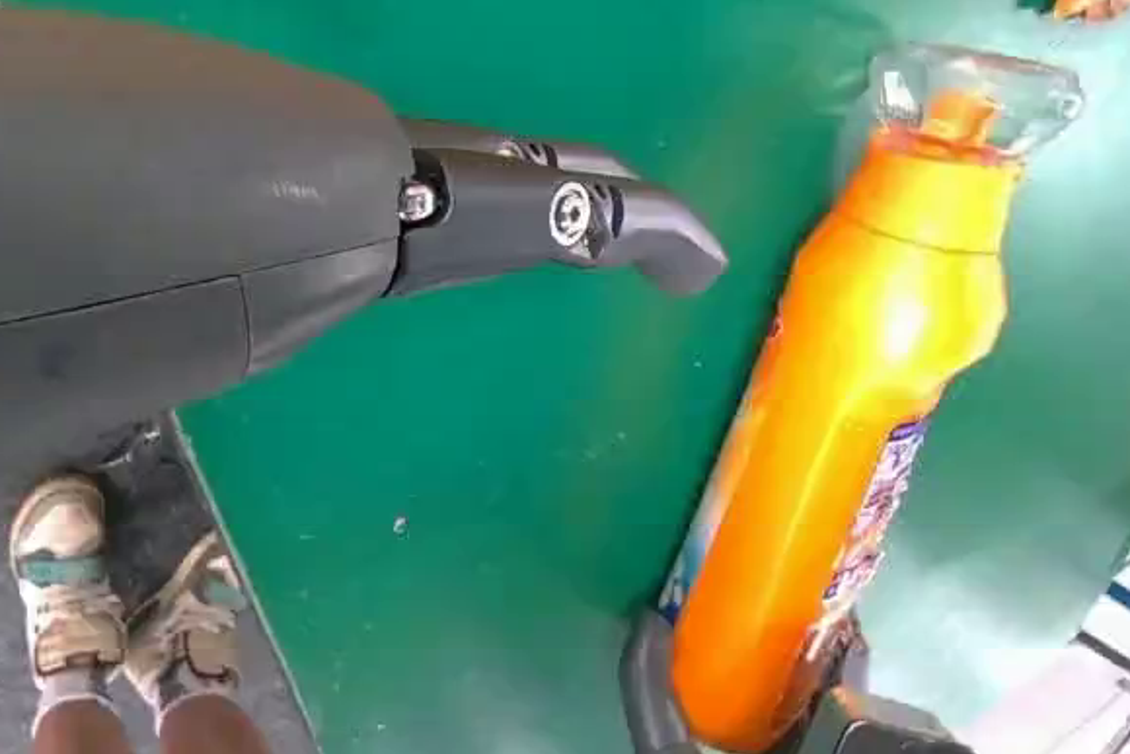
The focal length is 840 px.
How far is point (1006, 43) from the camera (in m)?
0.30
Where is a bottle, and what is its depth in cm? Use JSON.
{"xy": [891, 304], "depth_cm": 26.9}
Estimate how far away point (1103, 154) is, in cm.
36.8
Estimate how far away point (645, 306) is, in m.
0.28
